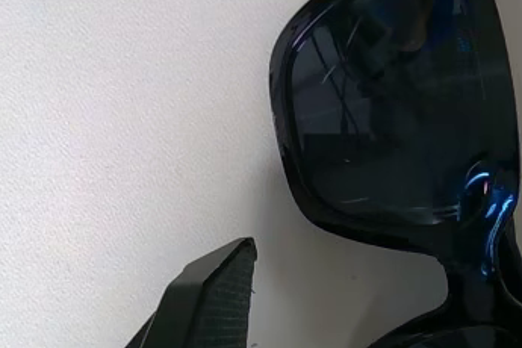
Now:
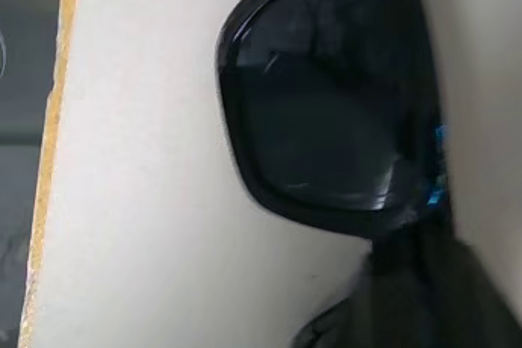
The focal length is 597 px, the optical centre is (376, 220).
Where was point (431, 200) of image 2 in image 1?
moved
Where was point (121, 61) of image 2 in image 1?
[22, 154]
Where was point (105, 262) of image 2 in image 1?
out of view
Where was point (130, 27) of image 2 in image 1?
[26, 118]
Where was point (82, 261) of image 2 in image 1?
out of view
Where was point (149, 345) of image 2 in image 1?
out of view
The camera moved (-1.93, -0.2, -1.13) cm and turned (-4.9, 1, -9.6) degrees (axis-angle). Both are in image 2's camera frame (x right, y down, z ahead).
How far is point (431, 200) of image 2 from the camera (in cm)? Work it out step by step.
In image 1: it moved, so can't triangulate
Depth by eye ≈ 13.5 cm
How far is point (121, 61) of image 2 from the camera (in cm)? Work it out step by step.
In image 1: (22, 154)
Lens distortion: too large to triangulate
Depth by eye ≈ 15.4 cm
